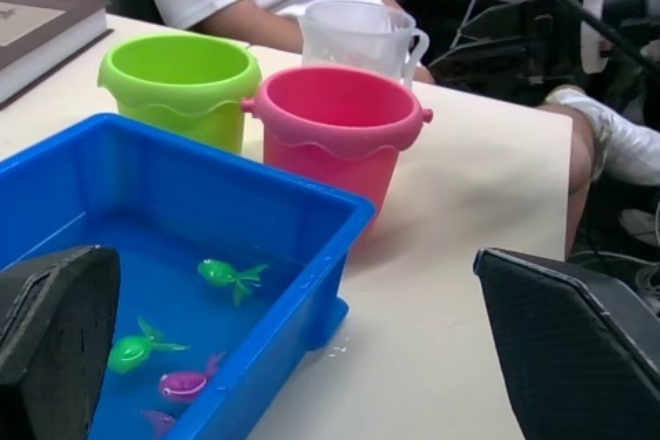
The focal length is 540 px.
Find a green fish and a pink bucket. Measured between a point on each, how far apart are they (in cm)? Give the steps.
Green fish: pixel (129, 352), depth ≈ 28.2 cm
Pink bucket: pixel (347, 112), depth ≈ 40.4 cm
Offset across the image ≈ 21.2 cm
Depth offset = 40.4 − 28.2 = 12.2 cm
Total distance = √(offset across the image² + depth offset²) = √(21.2² + 12.2²) = 24.5 cm
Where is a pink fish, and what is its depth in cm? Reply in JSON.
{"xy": [179, 387], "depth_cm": 27.1}
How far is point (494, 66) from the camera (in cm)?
40.3
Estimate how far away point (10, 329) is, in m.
0.063
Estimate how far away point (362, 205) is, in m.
0.286
